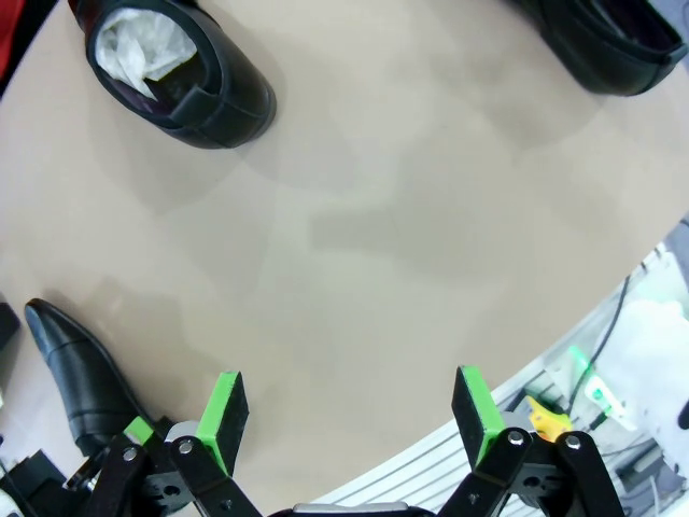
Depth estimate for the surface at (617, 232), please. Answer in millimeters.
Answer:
about 278 mm
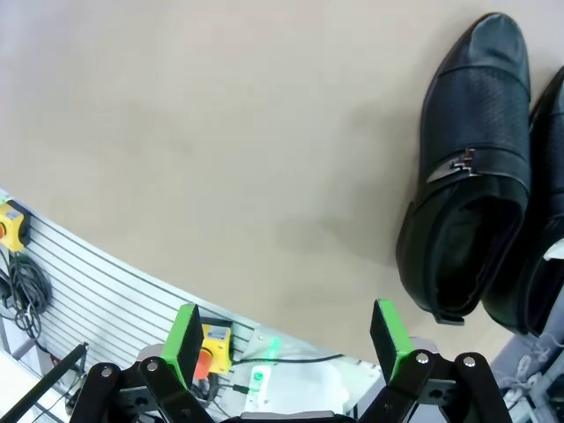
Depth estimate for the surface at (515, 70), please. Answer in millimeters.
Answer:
about 199 mm
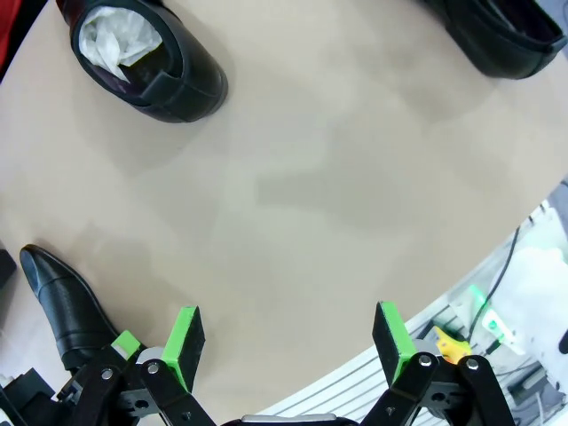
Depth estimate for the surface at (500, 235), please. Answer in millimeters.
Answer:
about 291 mm
